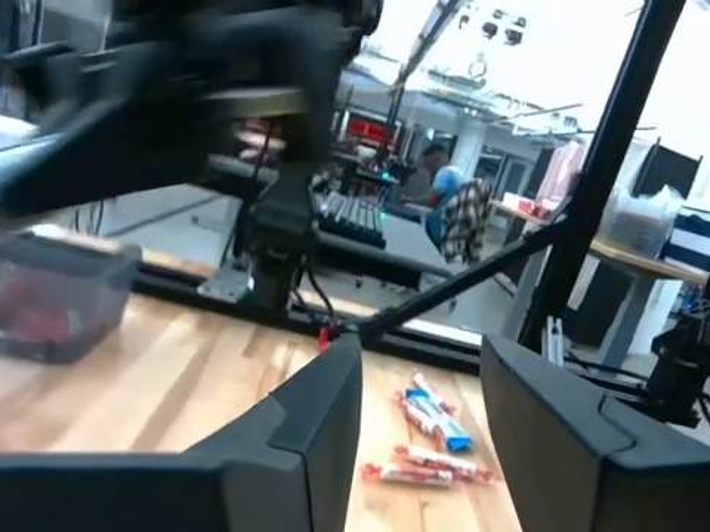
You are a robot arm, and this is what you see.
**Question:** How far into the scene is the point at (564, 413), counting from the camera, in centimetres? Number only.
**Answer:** 6.7

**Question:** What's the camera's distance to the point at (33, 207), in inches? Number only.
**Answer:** 7.2

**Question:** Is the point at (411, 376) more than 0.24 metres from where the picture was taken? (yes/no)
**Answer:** yes

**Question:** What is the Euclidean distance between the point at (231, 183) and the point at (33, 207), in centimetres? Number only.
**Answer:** 76.8

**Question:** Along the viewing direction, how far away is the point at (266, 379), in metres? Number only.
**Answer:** 0.488

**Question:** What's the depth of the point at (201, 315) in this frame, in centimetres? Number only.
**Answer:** 59.1

